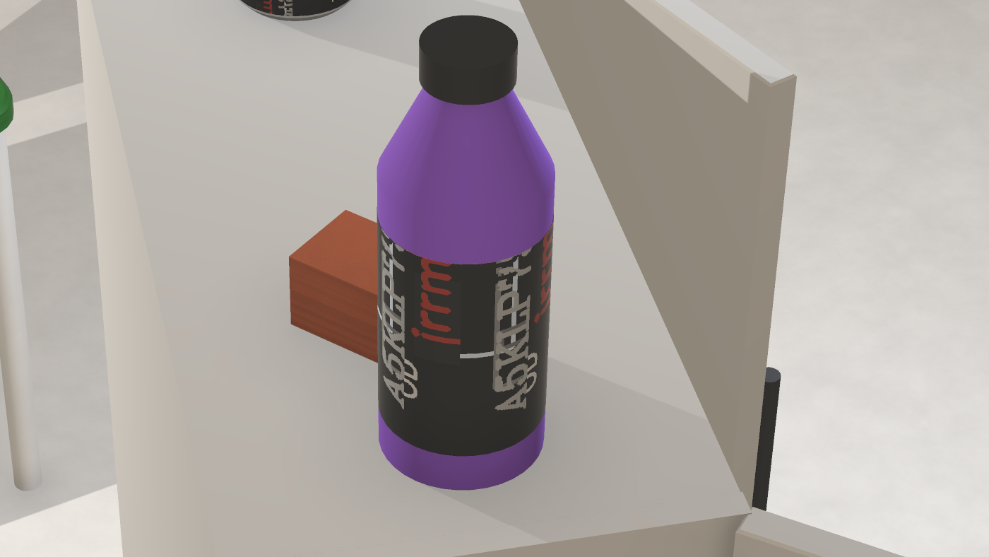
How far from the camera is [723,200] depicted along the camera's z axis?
1167 mm

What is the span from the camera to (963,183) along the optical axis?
3244mm

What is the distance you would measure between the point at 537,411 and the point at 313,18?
0.928ft

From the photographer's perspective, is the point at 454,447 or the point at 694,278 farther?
the point at 694,278

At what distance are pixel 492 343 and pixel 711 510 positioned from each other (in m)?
0.096

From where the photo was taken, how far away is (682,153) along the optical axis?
46.47 inches

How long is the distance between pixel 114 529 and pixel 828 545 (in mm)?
1919

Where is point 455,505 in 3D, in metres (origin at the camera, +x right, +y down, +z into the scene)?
(-0.013, 0.074, 0.911)

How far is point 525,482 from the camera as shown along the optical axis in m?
0.920

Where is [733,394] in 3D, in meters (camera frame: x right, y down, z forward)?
(0.104, 0.051, 1.213)

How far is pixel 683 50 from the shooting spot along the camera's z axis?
115.2cm

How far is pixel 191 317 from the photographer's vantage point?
38.79 inches

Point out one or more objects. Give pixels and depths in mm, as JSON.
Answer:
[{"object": "bottle", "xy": [464, 267], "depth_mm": 860}]

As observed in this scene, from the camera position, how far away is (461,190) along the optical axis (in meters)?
0.847

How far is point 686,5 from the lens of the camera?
1156 millimetres

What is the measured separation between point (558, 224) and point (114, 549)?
5.780 ft

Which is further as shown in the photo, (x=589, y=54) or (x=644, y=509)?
(x=589, y=54)

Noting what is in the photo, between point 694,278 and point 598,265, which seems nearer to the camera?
point 598,265
